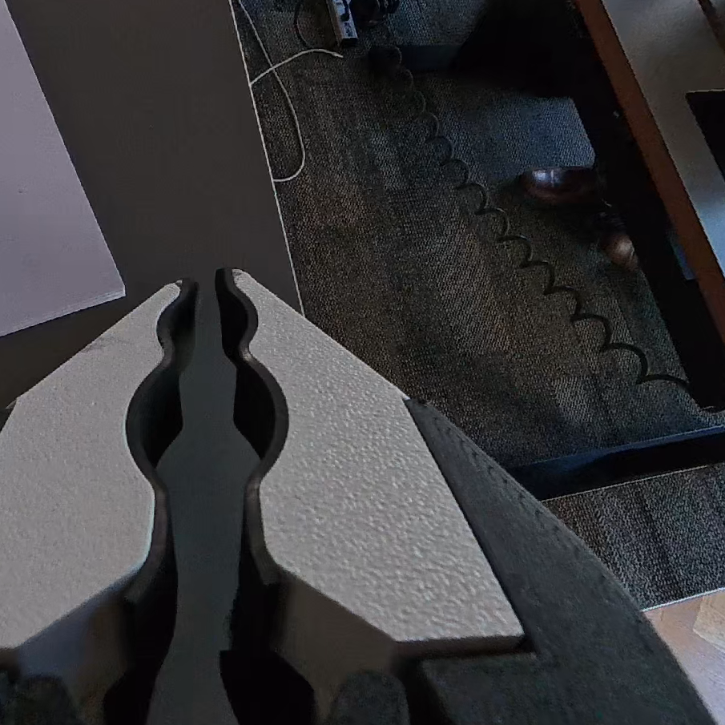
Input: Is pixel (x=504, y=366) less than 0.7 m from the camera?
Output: no
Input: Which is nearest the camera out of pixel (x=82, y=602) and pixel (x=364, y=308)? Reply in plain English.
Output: Pixel (x=82, y=602) is in front.
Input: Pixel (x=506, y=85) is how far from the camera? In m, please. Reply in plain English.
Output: Close to 1.74 m.
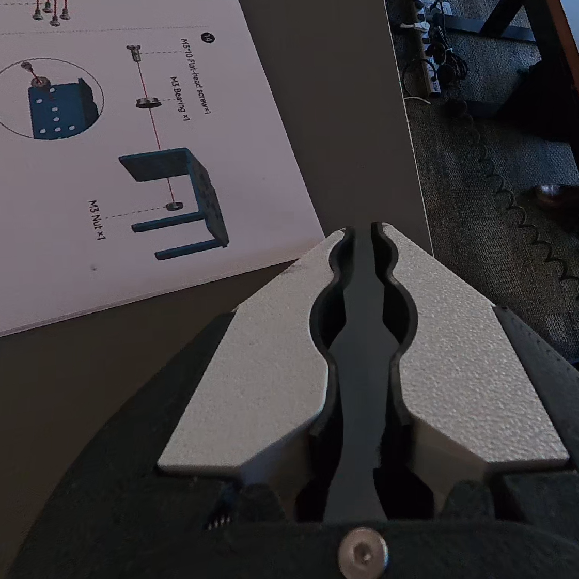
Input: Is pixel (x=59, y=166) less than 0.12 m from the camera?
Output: no
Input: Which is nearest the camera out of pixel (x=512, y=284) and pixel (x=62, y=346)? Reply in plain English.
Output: Pixel (x=62, y=346) is in front.
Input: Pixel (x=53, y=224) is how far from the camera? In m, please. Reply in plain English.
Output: Close to 0.15 m.
